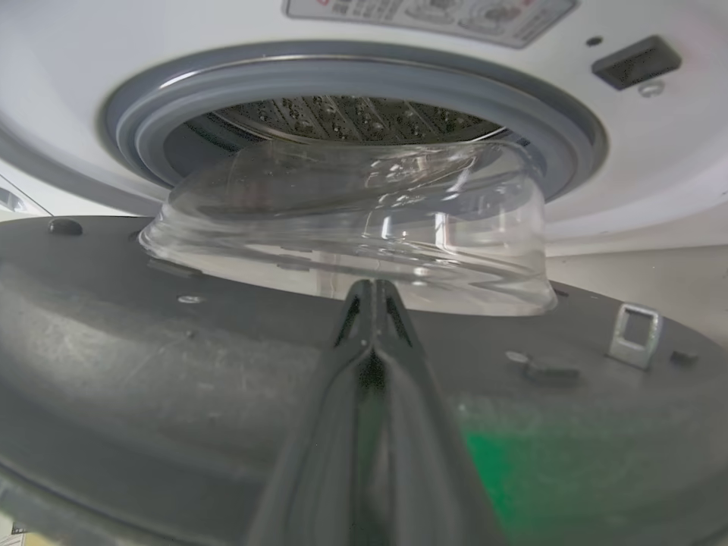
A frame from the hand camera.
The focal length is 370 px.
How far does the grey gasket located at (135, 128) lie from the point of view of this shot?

22.1 centimetres

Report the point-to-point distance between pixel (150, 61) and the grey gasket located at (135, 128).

7.5 centimetres

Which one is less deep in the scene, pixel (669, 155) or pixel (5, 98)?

pixel (5, 98)

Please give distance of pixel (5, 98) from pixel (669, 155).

37.8 centimetres

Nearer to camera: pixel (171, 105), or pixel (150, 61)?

pixel (150, 61)

